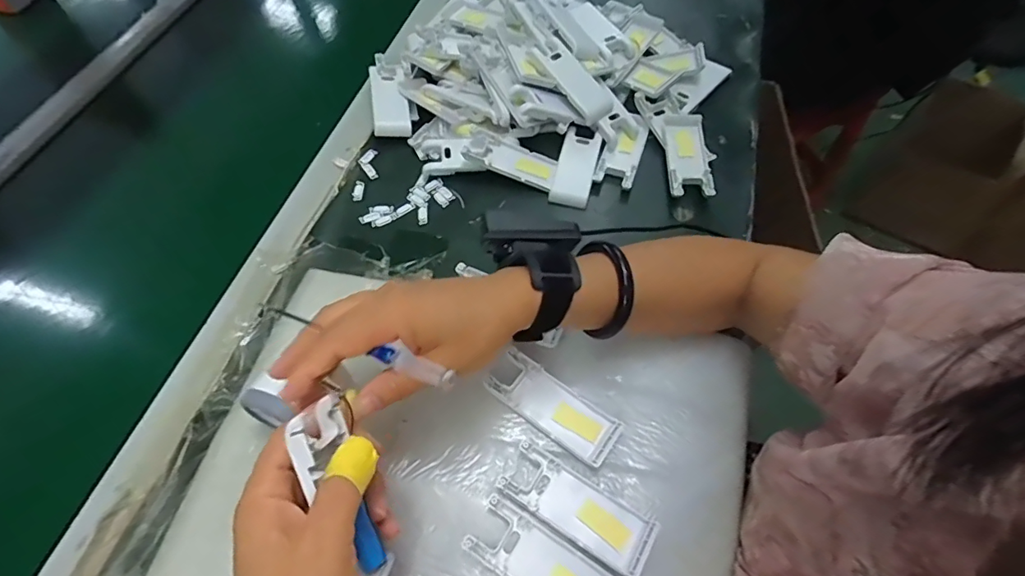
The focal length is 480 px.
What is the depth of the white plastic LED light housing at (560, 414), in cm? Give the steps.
Edge pixels: (493, 364), (610, 449)
Actual size ≈ 11.0 cm
Size in the image = sqrt((610 - 493)^2 + (449 - 364)^2) = 145 px
Depth = focal length * actual size / size in the image = 480 * 11.0 / 145 = 36.4 cm
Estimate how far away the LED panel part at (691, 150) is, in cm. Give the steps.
Edge pixels: (677, 113), (680, 196)
Actual size ≈ 8.4 cm
Size in the image = sqrt((680 - 677)^2 + (196 - 113)^2) = 83 px
Depth = focal length * actual size / size in the image = 480 * 8.4 / 83 = 48.6 cm
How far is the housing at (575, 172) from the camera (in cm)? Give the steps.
Edge pixels: (575, 126), (554, 203)
Actual size ≈ 8.2 cm
Size in the image = sqrt((575 - 554)^2 + (203 - 126)^2) = 80 px
Depth = focal length * actual size / size in the image = 480 * 8.2 / 80 = 49.2 cm
